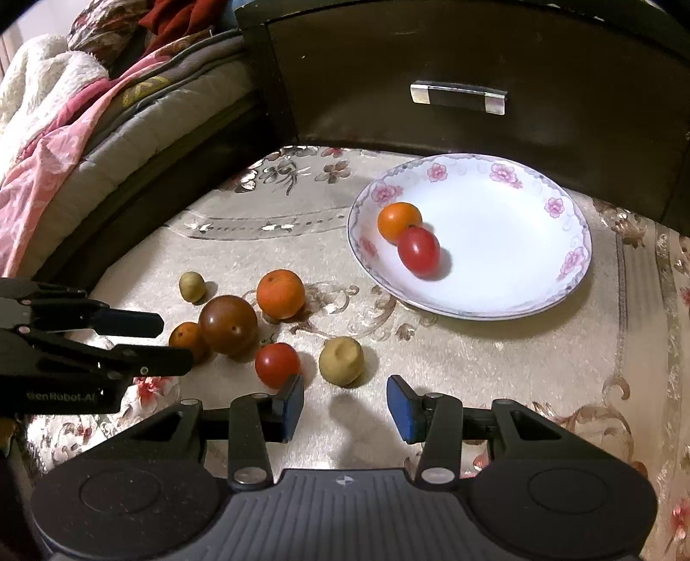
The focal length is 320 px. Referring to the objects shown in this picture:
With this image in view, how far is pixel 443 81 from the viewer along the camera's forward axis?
0.773 ft

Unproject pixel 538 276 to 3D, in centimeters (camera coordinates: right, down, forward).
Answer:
(13.1, -1.9, 19.1)

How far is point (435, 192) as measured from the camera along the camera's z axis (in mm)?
265

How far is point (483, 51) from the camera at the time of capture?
19.1 cm

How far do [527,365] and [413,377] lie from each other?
0.233 feet

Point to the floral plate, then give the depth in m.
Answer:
[574, 259], 0.173 m

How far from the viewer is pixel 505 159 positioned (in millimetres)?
240

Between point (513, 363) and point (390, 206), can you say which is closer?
point (513, 363)

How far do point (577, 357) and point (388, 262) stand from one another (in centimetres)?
14.6

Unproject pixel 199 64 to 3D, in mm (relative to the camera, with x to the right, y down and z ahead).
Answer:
(-189, -306, 288)

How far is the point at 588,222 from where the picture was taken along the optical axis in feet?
0.714

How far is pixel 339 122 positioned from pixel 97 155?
0.283 m

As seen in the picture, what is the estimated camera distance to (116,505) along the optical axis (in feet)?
0.124

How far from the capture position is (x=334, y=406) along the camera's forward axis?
0.184 metres

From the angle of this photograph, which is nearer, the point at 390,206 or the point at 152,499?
the point at 152,499

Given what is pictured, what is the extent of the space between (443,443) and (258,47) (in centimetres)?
44.0

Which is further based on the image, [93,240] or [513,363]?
[93,240]

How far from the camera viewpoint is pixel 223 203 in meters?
0.344
